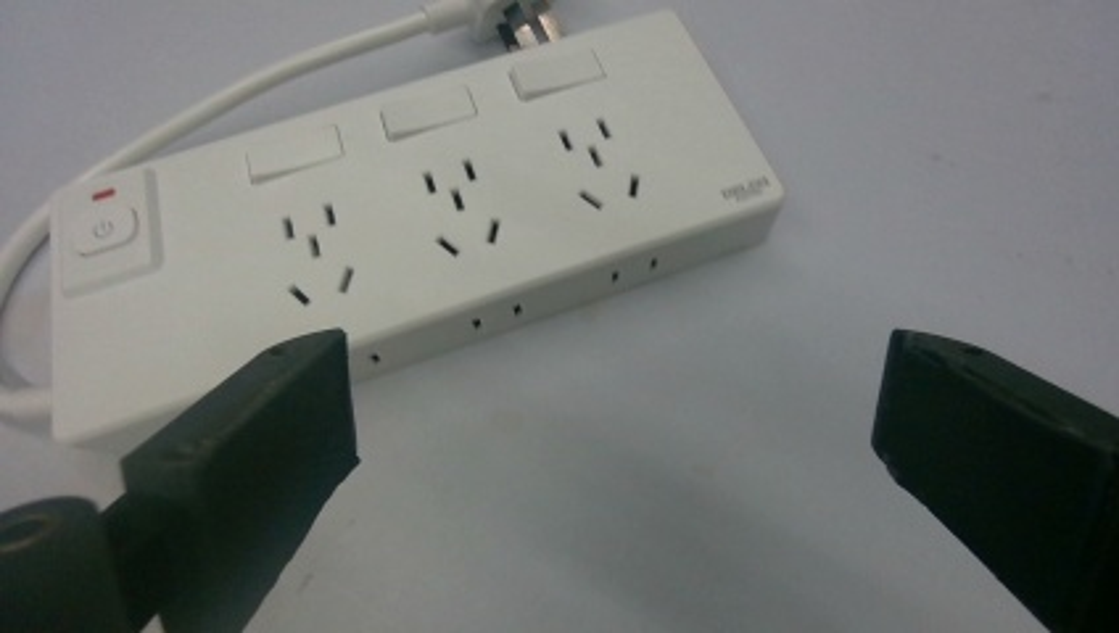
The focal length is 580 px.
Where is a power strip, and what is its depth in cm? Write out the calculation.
Pixel: (423, 225)
Opposite edges: (51, 332), (743, 123)
Apparent size = √((743 − 51)² + (332 − 123)²) = 723 px
Actual size ≈ 21.1 cm
Depth = focal length × actual size ÷ apparent size = 580 × 21.1 ÷ 723 = 16.9 cm
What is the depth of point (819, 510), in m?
0.157
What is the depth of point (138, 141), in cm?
19.8
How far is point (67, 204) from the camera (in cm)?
17.5
